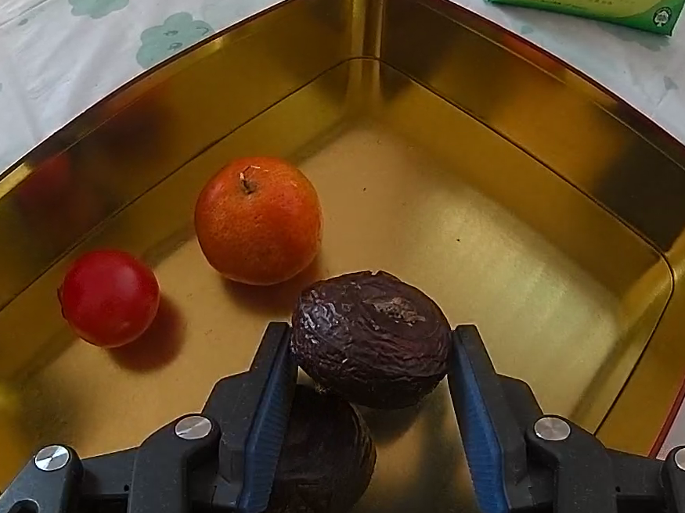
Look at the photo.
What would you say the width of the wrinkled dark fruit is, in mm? ~38 mm
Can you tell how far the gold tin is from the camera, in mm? ~147 mm
